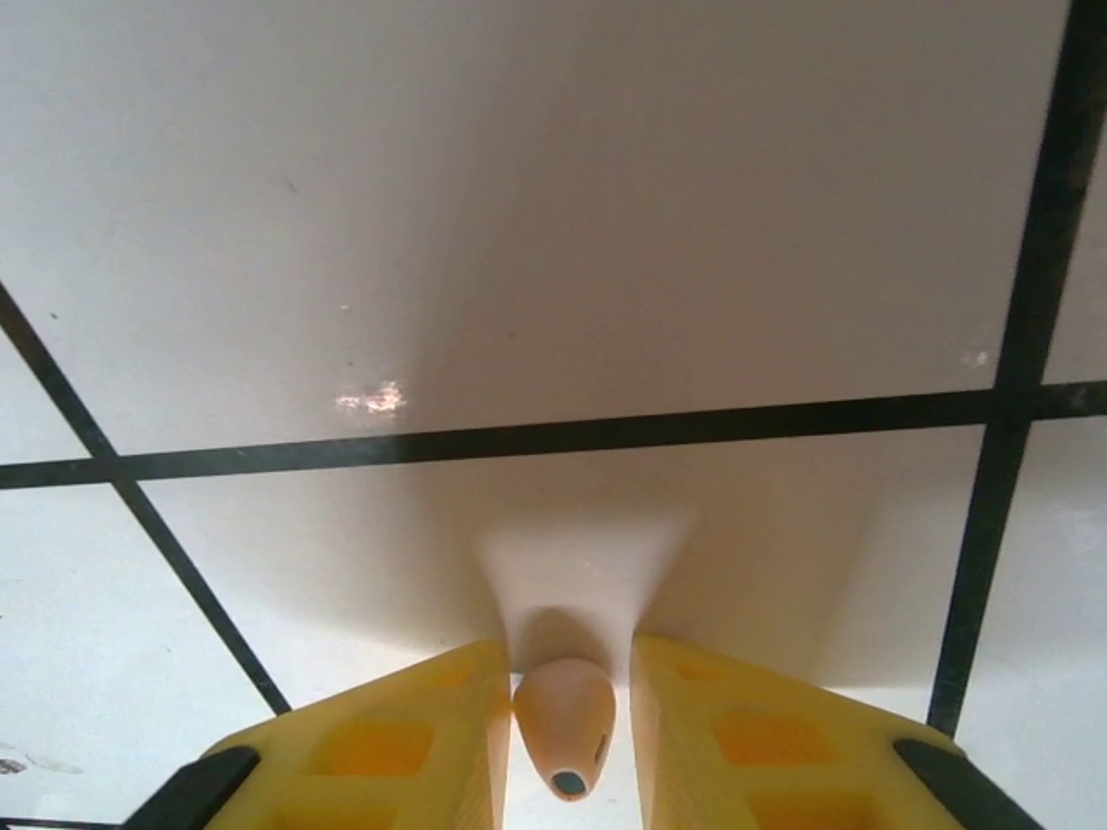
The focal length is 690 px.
(1) How broad is the tiny pale pinkish-cream earbud? Reply in plain English.
Solution: The real-world width of the tiny pale pinkish-cream earbud is close to 0.5 in.
(2) What's the distance from my viewpoint to the tiny pale pinkish-cream earbud? Reply in plain English.
Solution: From the lens, the tiny pale pinkish-cream earbud is about 3.5 in away.
